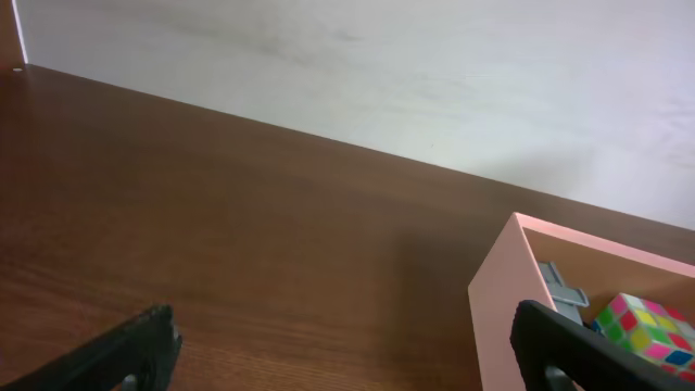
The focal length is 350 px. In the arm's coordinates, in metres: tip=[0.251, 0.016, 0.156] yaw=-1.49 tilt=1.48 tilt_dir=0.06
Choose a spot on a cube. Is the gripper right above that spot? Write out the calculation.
Cube: at (645, 326)
Going straight down, the gripper lands: below the picture
Offset right in the picture ≈ 0.276 m
Offset up in the picture ≈ 0.125 m
Picture right, in the arm's axes = (cos(yaw), sin(yaw)) = (cos(-1.49), sin(-1.49)) = (0.081, -0.997)
Picture up, in the arm's axes = (-sin(yaw), cos(yaw)) = (0.997, 0.081)
Move = offset right × picture right + offset up × picture up = 0.276 × (0.081, -0.997) + 0.125 × (0.997, 0.081) = (0.147, -0.265) m
Target = tip + move = (0.251, 0.016) + (0.147, -0.265) = (0.398, -0.249) m
Distance to move = √(0.147² + (-0.265)²) = 0.303 m
Lined up (within 0.02 m)? 0.303 ≥ 0.02, so no
